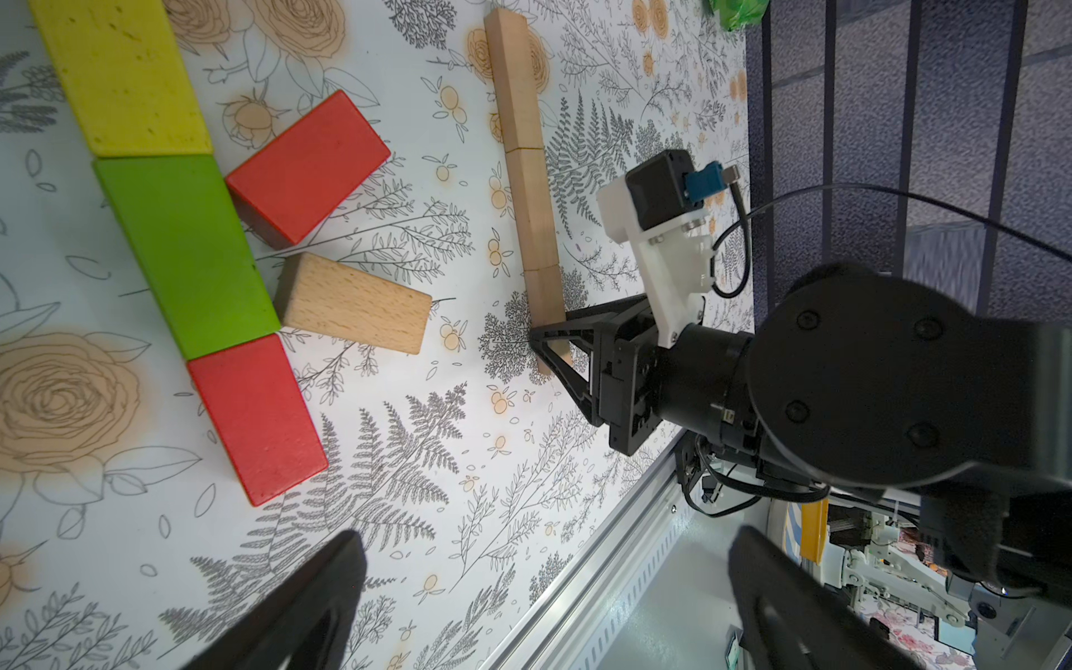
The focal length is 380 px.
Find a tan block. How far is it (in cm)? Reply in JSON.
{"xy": [333, 301], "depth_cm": 15.8}
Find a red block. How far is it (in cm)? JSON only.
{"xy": [288, 187], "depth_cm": 14.4}
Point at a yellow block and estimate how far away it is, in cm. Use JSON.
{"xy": [109, 40], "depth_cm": 11.0}
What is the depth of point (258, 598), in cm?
16.9
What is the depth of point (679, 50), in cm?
42.0
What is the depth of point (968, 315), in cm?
10.3
